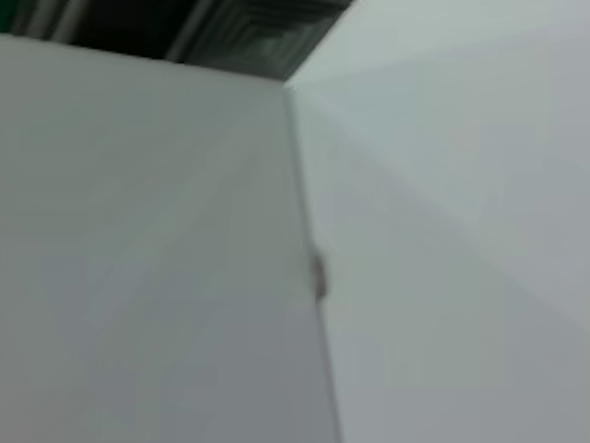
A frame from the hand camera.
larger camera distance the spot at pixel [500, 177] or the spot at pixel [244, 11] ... the spot at pixel [244, 11]
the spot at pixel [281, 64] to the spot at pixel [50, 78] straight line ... 276 centimetres
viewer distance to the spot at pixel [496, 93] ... 92 centimetres
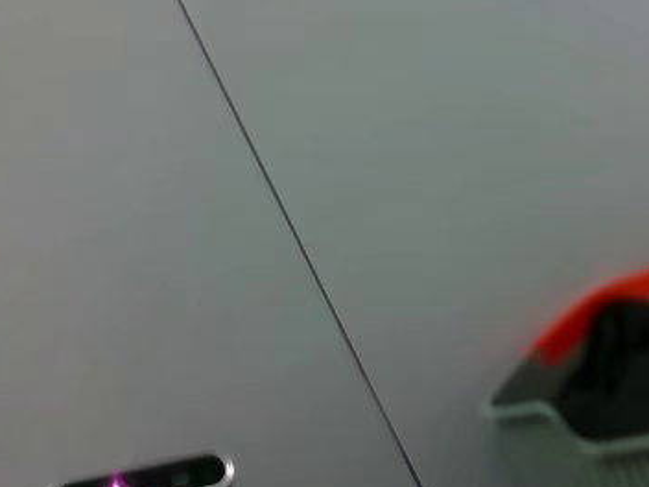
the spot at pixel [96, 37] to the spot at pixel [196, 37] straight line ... 7 centimetres
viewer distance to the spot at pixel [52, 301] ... 81 centimetres
